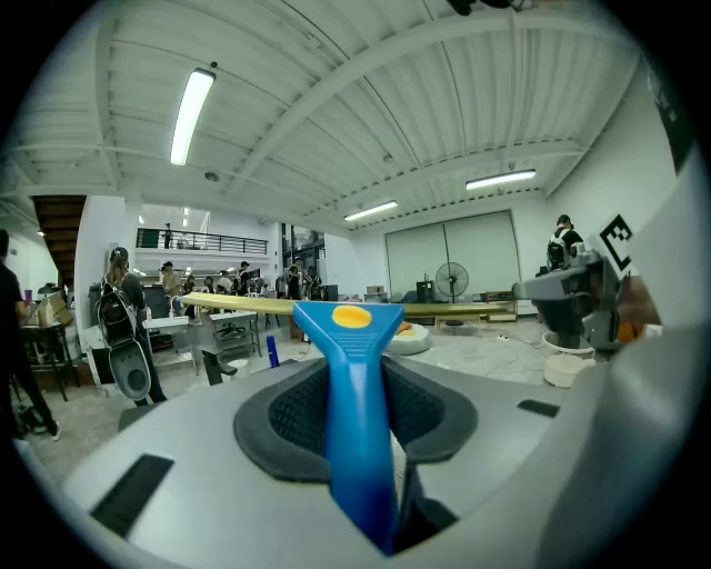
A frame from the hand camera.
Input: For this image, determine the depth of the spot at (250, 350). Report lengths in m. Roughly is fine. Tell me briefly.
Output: The spot at (250, 350) appears at a camera distance of 2.68 meters.
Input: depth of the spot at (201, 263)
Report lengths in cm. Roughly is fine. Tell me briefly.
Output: From the viewpoint of this photo, the spot at (201, 263) is 469 centimeters away.
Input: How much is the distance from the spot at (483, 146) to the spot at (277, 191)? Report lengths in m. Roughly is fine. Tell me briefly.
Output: From the spot at (483, 146) to the spot at (277, 191) it is 3.37 meters.
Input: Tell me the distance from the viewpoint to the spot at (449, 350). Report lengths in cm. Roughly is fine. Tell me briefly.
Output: The estimated depth of the spot at (449, 350) from the camera is 220 centimeters.
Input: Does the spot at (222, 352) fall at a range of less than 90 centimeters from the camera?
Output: no
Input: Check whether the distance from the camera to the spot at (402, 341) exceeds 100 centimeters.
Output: yes
